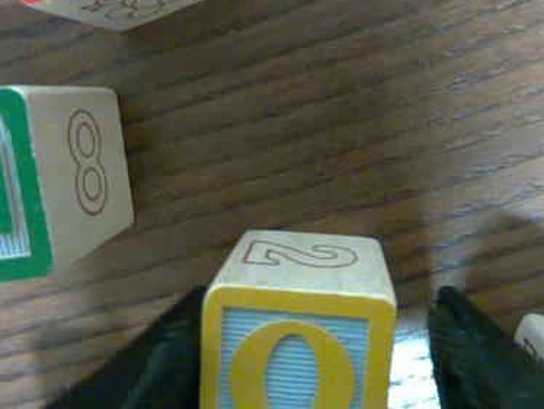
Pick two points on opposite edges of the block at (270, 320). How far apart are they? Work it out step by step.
Real span ≈ 2.9 cm
Edges: (202, 320), (394, 320)
Span in the image = 394 − 202 = 192 px
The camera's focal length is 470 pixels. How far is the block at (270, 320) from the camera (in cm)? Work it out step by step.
Depth = focal length × real span / span in the image = 470 × 2.9 / 192 = 7.1 cm
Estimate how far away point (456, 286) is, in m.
0.101
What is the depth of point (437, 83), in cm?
9.7
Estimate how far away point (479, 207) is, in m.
0.099
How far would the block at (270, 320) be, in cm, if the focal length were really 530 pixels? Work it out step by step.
Depth = focal length × real span / span in the image = 530 × 2.9 / 192 = 8.0 cm
